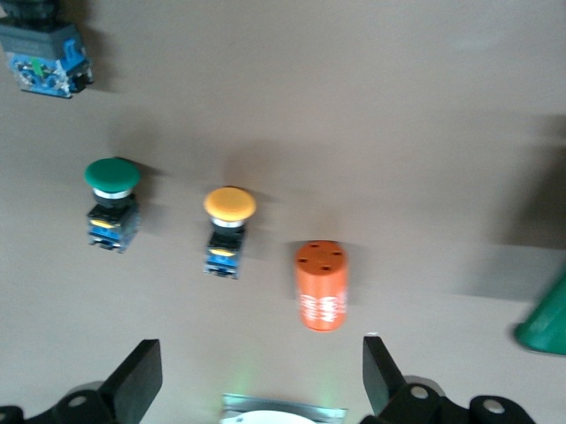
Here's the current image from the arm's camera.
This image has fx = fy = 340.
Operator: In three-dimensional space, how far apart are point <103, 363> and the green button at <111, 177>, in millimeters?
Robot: 371 mm.
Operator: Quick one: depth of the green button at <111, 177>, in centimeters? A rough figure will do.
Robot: 27 cm.
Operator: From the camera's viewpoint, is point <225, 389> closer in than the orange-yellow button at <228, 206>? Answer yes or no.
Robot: No.
